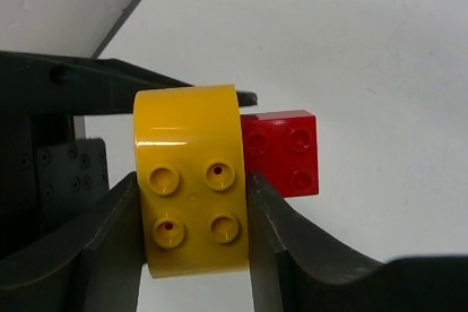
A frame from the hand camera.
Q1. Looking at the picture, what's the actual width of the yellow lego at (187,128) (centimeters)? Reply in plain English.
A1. It's about 3.1 cm across.

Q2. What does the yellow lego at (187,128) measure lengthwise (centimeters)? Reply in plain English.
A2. I make the yellow lego at (187,128) about 5.6 cm.

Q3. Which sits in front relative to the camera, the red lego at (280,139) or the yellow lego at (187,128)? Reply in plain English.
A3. Pretty sure it's the yellow lego.

